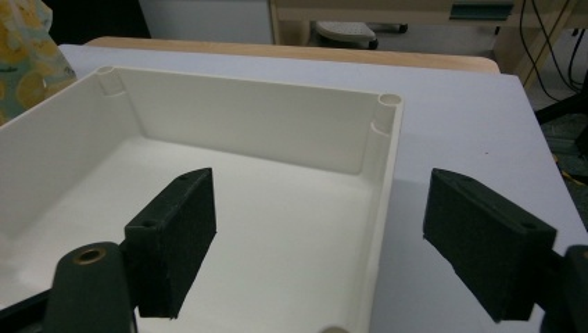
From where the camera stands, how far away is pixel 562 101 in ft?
3.410

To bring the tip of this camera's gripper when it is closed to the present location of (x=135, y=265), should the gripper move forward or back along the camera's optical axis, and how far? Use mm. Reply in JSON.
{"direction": "back", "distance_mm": 46}

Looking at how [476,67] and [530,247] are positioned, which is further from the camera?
[476,67]

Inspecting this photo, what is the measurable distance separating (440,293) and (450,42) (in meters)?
2.075

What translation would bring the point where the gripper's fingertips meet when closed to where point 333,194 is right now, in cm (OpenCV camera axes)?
(2.6, 1.8, 14.8)

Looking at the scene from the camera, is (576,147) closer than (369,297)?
No

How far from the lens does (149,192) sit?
28.0cm

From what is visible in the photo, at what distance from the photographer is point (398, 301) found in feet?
0.632

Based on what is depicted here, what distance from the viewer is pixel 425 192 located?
0.845 feet

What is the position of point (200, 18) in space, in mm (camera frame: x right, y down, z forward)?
(-482, -767, 1558)

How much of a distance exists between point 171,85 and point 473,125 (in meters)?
0.312

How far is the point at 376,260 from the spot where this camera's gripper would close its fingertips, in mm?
48

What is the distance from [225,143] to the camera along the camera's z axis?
309 millimetres

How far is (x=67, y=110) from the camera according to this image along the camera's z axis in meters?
0.274

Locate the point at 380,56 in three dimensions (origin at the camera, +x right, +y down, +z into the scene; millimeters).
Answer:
(143, -181, 493)

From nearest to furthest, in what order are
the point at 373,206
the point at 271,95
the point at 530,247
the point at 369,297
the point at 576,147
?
the point at 530,247 → the point at 369,297 → the point at 373,206 → the point at 271,95 → the point at 576,147

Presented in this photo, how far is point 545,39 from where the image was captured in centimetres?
117.2

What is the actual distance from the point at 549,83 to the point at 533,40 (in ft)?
0.787

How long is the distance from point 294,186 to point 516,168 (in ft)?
0.657

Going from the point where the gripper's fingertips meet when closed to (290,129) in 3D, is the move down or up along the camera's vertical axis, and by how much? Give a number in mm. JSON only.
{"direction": "up", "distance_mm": 40}

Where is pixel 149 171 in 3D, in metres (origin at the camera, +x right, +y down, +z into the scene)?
(-0.145, 0.005, 0.302)

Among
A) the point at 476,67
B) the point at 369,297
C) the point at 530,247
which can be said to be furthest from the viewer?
the point at 476,67

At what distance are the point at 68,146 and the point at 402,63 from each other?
449 millimetres

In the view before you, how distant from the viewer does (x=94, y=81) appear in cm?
29.5

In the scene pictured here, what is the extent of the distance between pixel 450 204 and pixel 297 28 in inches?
74.48

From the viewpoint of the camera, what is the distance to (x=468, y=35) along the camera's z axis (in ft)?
6.326

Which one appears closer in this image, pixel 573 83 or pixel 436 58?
pixel 436 58
